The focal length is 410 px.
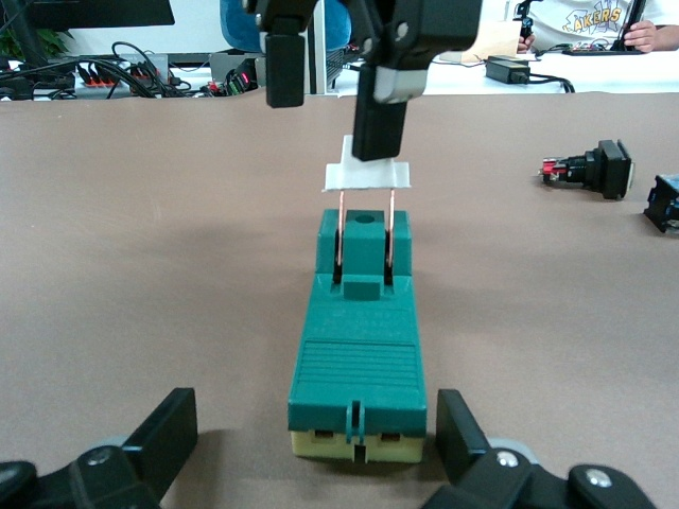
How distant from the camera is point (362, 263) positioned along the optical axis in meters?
0.174

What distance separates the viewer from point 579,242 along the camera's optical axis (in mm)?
261

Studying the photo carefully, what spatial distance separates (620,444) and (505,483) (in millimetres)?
75

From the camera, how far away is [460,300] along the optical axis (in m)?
0.212

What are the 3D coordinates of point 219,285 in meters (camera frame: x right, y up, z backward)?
(-0.068, -0.015, -0.225)

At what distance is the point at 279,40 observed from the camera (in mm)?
219

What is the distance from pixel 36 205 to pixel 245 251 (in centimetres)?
19.6

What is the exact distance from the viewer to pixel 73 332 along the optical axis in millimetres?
194

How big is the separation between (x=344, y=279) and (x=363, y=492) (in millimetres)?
76

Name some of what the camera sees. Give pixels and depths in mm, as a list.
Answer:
- dark green load switch (362, 351): 139 mm

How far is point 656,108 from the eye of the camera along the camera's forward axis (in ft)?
1.864

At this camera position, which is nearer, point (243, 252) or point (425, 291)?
point (425, 291)

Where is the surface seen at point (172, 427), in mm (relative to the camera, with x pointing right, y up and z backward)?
(-55, -54, -131)

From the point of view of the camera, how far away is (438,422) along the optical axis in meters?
0.144

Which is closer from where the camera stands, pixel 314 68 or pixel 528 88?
pixel 314 68

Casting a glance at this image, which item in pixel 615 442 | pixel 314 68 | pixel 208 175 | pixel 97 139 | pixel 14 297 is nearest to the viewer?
pixel 615 442

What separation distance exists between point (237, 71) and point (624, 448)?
765 millimetres

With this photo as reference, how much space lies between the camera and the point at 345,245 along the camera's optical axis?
174mm
